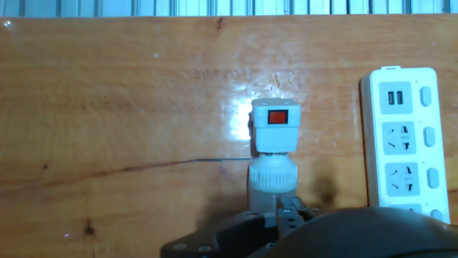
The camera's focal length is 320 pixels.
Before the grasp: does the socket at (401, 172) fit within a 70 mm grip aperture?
yep
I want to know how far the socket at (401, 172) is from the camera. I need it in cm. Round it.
33 cm
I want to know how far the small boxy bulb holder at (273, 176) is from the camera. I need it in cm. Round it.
31 cm
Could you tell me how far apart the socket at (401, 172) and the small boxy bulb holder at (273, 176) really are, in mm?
135 mm
